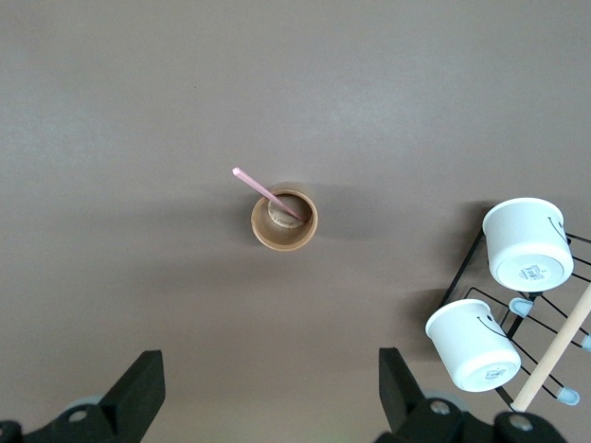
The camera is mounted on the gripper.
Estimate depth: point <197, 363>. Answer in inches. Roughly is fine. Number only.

25

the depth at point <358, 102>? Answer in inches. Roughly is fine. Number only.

21

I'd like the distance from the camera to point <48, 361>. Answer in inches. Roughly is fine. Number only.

25

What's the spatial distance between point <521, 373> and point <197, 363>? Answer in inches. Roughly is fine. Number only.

21

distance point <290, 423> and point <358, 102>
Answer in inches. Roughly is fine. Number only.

22

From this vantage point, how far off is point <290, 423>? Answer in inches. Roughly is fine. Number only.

26

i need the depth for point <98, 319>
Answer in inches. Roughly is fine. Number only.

25

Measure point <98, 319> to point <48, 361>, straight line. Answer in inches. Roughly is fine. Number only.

5

